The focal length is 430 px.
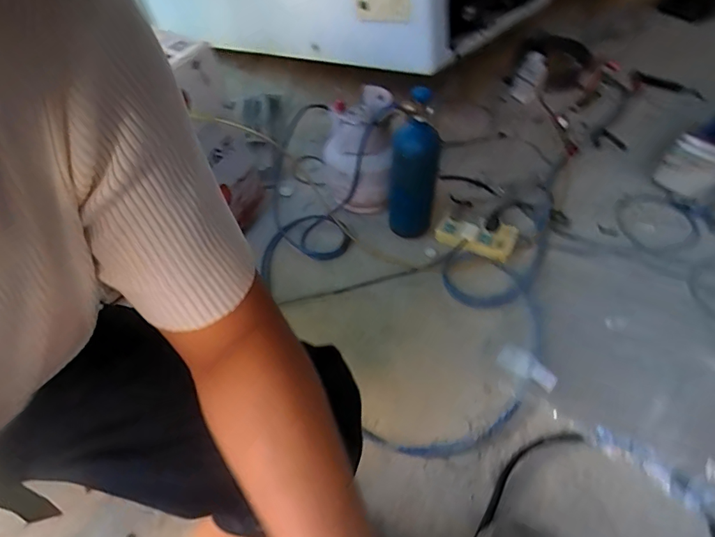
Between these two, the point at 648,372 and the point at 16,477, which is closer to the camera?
the point at 16,477

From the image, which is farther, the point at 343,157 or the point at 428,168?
the point at 343,157

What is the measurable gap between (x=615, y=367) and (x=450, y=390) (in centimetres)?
34.0

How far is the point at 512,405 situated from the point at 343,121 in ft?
2.234

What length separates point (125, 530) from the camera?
69.1 cm

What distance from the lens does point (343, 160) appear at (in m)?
1.015

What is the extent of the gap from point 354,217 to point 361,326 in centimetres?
32.5

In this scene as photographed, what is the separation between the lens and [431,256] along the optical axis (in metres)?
1.023

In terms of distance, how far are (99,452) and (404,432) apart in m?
0.521

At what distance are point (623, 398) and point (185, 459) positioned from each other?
0.803m

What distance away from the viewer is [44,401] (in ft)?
1.289

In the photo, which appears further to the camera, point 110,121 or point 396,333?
point 396,333

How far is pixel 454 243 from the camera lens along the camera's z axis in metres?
1.040

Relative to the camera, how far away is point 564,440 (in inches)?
29.23

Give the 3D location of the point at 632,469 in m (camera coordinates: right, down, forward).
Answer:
(0.441, 0.322, 0.689)

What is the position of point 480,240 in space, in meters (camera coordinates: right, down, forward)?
(0.294, -0.068, 1.030)

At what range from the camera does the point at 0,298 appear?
20.7cm

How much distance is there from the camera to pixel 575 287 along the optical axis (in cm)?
96.6

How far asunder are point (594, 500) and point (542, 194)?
28.46 inches

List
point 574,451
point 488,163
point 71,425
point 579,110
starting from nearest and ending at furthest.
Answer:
point 71,425, point 574,451, point 488,163, point 579,110

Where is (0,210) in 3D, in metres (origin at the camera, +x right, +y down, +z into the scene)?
(-0.149, -0.024, 0.179)

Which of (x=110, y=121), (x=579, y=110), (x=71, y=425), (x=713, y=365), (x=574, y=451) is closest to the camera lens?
(x=110, y=121)

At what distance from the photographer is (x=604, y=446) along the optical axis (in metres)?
0.720
